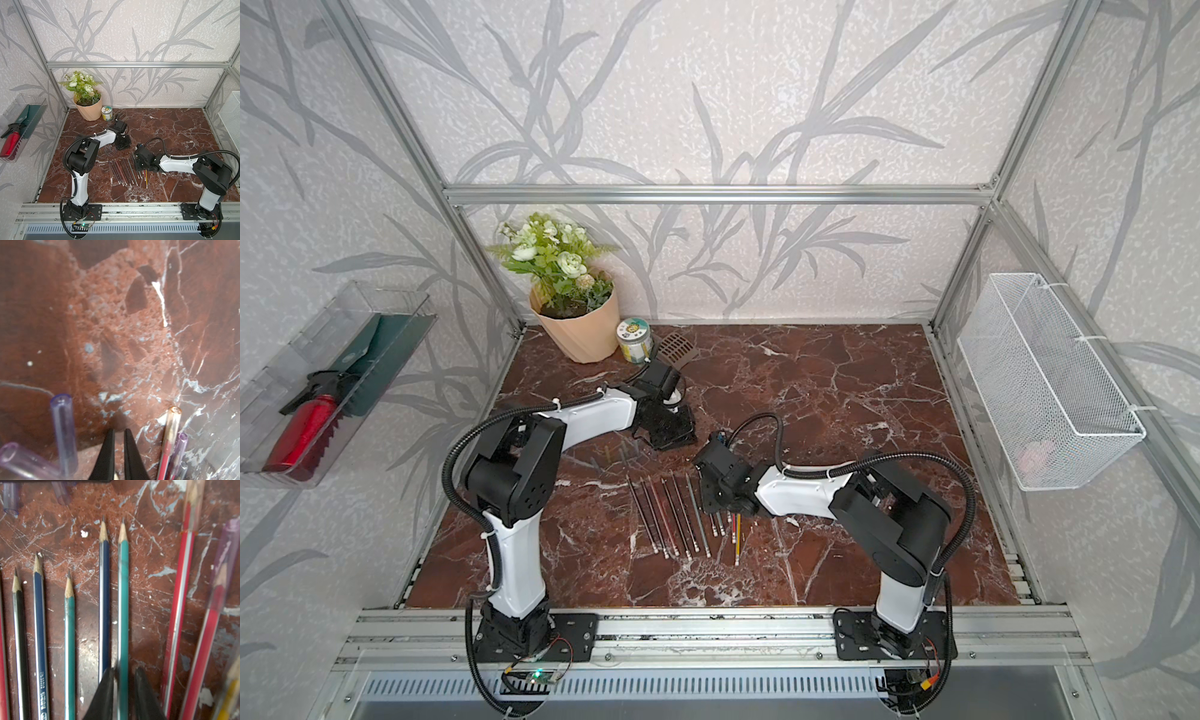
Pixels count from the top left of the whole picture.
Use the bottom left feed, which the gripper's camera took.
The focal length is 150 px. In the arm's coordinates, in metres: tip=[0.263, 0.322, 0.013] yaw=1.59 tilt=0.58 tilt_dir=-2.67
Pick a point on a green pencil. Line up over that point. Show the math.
Green pencil: pixel (123, 605)
Where the gripper would land: (124, 674)
Offset right in the image ≈ 0.000 m
Offset up in the image ≈ 0.041 m
Image right, in the arm's axes = (cos(yaw), sin(yaw)) = (cos(1.59), sin(1.59)) = (-0.019, 1.000)
Image up, in the arm's axes = (-sin(yaw), cos(yaw)) = (-1.000, -0.019)
Move = offset right * image right + offset up * image up = 0.000 * (-0.019, 1.000) + 0.041 * (-1.000, -0.019) = (-0.041, -0.001) m
Target = tip + move = (0.263, 0.322) + (-0.041, -0.001) = (0.222, 0.321) m
Distance to move = sqrt((-0.041)^2 + (-0.001)^2) = 0.041 m
Lined up before moving (within 0.02 m)? 0.041 >= 0.02, so no
